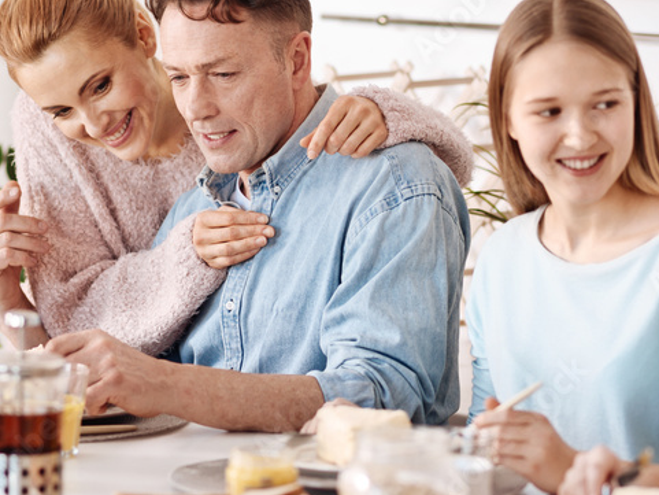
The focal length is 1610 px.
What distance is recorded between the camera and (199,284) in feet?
6.92

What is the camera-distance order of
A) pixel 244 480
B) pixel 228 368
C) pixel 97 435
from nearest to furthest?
pixel 244 480
pixel 97 435
pixel 228 368

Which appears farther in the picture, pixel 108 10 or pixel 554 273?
pixel 108 10

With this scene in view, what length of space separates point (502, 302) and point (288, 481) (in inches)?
22.8

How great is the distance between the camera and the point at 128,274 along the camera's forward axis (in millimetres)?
2241

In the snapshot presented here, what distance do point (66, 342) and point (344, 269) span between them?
1.26 ft

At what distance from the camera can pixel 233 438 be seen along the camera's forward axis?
183 centimetres

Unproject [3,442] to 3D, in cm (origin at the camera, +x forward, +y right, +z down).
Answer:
(141, -28, 17)

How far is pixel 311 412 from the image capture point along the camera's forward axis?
1.87 m

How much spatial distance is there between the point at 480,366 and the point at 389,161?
0.28 metres

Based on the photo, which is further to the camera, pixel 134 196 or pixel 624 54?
pixel 134 196

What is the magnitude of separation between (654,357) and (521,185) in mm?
299

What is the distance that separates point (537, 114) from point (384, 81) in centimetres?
206

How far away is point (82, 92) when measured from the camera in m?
2.25

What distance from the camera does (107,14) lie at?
225 centimetres

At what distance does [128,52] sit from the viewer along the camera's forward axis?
229 centimetres

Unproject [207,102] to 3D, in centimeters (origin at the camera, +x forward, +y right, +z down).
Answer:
(203, -15, -18)

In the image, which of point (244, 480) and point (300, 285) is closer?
point (244, 480)

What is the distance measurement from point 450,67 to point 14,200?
5.63ft

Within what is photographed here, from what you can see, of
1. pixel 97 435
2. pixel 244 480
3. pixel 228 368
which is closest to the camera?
pixel 244 480

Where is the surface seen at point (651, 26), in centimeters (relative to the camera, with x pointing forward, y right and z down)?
(335, 68, -46)

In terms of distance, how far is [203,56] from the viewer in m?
2.01

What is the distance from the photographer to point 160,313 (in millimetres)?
2140
